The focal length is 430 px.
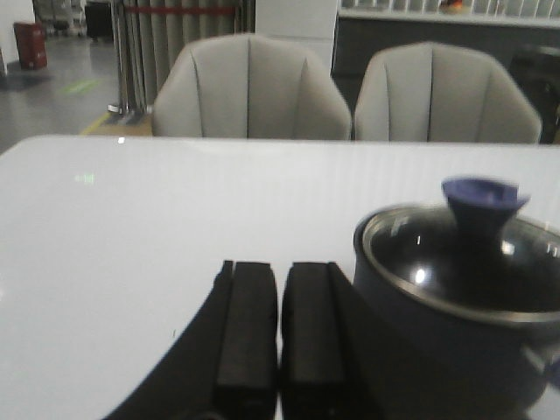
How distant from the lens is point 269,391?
0.250 ft

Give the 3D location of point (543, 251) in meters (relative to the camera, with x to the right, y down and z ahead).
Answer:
(0.195, 0.044, 0.323)

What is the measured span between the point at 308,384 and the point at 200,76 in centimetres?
101.7

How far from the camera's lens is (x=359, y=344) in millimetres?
80

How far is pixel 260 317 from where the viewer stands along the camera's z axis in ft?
0.301

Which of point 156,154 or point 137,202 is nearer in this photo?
point 137,202

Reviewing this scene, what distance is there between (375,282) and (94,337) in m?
0.234

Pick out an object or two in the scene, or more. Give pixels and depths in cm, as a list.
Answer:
- pot (455, 306): 28.4 cm

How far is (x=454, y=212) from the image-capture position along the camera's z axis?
1.062 ft

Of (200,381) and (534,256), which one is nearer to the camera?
(200,381)

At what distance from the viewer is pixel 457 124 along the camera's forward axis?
1148 mm

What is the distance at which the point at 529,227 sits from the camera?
358 millimetres

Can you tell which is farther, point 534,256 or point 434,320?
point 534,256

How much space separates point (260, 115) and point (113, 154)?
1.434 ft

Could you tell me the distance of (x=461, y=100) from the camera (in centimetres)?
113.8

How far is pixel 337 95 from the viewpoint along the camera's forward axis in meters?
1.050

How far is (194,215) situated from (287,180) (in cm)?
18.1

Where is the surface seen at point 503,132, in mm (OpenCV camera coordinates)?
(564, -151, 1100)
